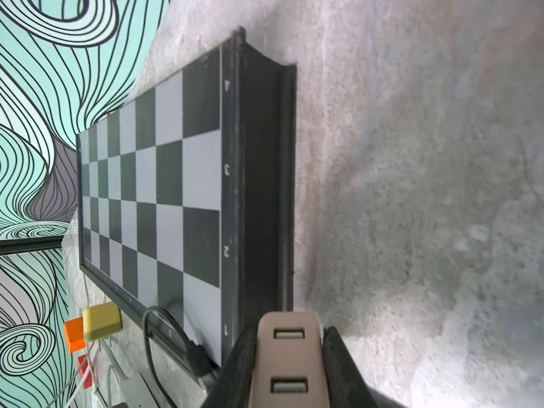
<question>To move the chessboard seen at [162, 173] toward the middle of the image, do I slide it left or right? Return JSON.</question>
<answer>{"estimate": "right"}</answer>
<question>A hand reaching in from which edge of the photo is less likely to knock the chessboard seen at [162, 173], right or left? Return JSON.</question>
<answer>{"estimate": "right"}</answer>
